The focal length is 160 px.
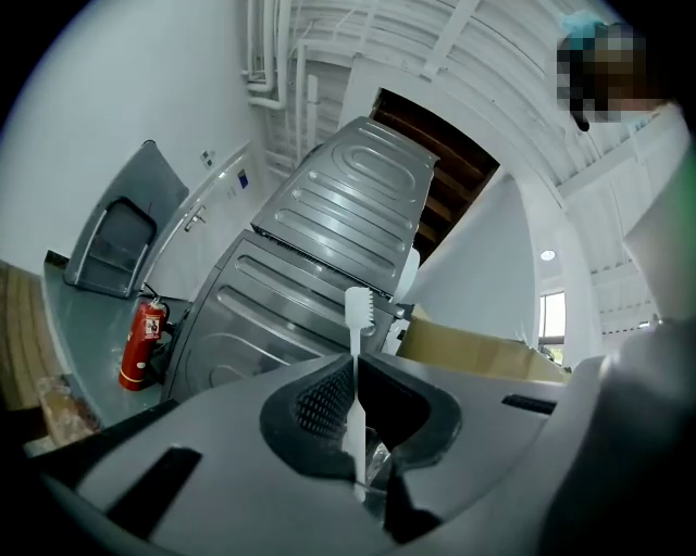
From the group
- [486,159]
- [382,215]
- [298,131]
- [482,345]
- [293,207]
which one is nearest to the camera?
[482,345]

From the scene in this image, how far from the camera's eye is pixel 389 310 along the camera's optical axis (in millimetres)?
450

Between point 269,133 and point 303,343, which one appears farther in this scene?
point 269,133

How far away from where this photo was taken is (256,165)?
1.789 m

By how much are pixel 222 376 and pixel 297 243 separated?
40.1cm

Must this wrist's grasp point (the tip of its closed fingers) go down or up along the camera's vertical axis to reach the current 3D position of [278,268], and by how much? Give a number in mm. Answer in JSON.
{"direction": "up", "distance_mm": 69}

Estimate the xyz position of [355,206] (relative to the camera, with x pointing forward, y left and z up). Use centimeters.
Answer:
(50.3, -1.6, 21.8)

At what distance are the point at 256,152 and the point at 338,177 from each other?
6.738ft

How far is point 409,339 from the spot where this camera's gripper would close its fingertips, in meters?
0.589

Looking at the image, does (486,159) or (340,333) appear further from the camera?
(486,159)

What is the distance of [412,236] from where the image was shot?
53.4 centimetres

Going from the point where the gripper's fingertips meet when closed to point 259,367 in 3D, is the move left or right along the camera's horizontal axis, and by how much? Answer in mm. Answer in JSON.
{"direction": "left", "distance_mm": 229}

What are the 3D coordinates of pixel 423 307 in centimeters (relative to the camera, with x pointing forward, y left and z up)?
(166.9, -79.4, -36.2)

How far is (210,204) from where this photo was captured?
1.438 m

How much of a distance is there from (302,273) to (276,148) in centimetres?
232.0

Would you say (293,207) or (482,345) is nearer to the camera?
(482,345)

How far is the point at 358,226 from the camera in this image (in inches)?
19.28

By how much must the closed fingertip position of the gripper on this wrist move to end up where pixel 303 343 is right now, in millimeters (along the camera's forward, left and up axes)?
(269, 122, -118)

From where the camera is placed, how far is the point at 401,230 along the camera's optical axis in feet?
1.728

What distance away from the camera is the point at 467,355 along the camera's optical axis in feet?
1.141

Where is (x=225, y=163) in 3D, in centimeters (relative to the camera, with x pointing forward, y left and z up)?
(135.2, 138.2, 123.9)

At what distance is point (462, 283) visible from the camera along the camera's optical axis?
4.089 feet

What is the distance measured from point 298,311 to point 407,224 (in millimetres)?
447

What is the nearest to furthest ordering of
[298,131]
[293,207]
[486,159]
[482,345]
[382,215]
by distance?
1. [482,345]
2. [293,207]
3. [382,215]
4. [486,159]
5. [298,131]

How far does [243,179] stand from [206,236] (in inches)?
33.51

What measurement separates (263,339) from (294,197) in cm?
41.4

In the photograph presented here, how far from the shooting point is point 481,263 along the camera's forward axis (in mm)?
1127
